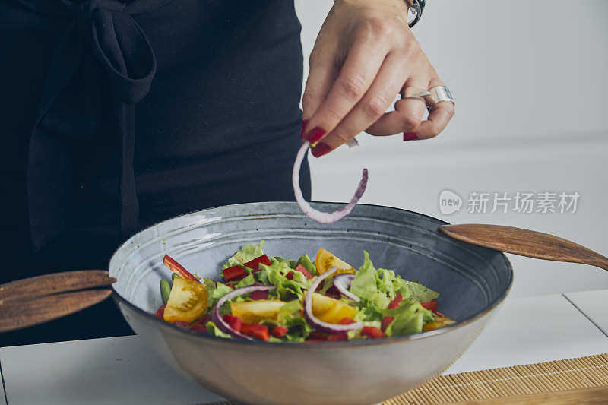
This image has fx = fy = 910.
Estimate how far from the lens the red bell pepper piece near x=242, y=272 is.
71.0 cm
Tell me how long the rim of bowl near x=321, y=344 is, end to end.
24.1 cm
the sliced red onion near x=307, y=206, width
5.6 cm
What depth would a depth sensor at the camera report for the salad in bowl near x=297, y=300?
62.1 cm
What is the true 3D distance from the red bell pepper piece near x=242, y=272 to the sliced red onion near x=307, y=206?
7.5 cm
